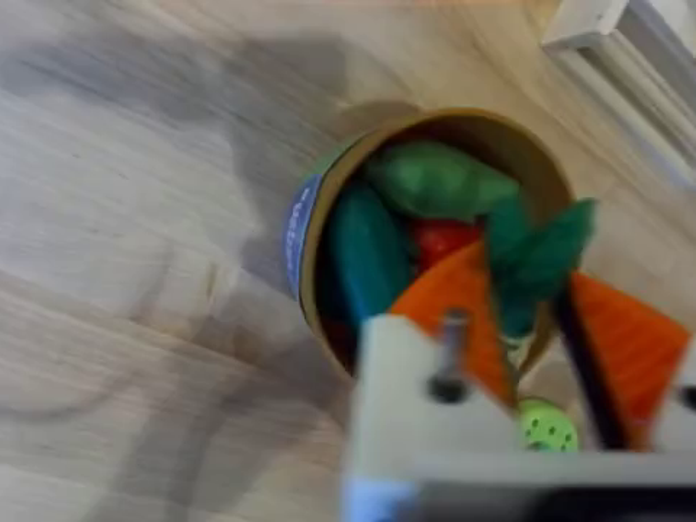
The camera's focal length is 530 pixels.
* **measured distance pixel (163,268) to the wooden table at (89,247):** 0.04 m
* **the bucket at (308,239) depth:** 0.21 m
* **camera-to-pixel (516,29) distance:** 0.32 m
* **pixel (150,155) depth:** 0.27 m
